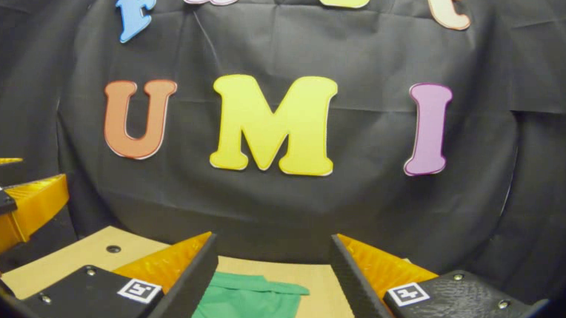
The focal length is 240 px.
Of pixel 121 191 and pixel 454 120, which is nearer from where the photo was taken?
pixel 454 120

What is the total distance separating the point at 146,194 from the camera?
68.5 centimetres

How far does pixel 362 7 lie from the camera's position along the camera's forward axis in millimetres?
633

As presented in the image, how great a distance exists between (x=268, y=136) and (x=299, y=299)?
51.6cm

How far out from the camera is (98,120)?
67.7 centimetres

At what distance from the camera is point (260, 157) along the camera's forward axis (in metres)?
0.667

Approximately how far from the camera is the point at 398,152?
0.628 m

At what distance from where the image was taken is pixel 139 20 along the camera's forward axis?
0.646 m

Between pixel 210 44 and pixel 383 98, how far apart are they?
0.571 meters

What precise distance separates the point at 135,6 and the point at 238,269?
3.917 ft

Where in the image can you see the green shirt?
(246,306)

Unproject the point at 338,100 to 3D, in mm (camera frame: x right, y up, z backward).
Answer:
(158, 185, -642)

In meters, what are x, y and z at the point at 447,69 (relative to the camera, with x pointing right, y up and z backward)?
(0.559, 0.323, -0.603)

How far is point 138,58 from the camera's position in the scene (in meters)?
0.658

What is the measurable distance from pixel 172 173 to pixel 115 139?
0.270 meters

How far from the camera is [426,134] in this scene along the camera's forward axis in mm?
614
